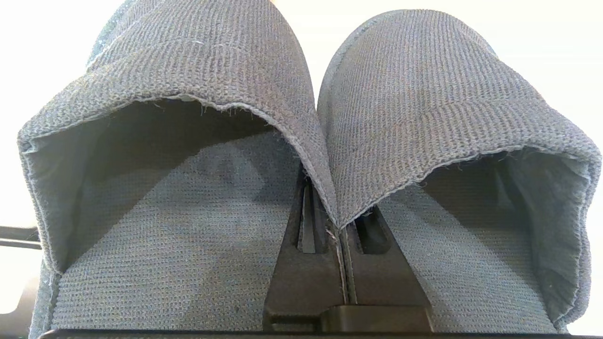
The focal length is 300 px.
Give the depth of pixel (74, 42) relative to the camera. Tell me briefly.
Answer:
52.7 cm or so.
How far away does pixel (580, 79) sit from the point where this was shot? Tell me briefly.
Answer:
Approximately 57.4 cm.
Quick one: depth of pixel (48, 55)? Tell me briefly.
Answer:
Looks like 52.6 cm.
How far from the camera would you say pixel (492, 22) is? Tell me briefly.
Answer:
Close to 56.2 cm.
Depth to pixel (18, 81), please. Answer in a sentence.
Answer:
The depth is 52.5 cm.
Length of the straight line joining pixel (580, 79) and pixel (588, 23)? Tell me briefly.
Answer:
10.5 cm
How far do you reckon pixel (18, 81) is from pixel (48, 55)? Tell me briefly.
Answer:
Estimated: 6.9 cm.
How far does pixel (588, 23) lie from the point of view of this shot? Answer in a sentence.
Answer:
Its depth is about 57.1 cm.
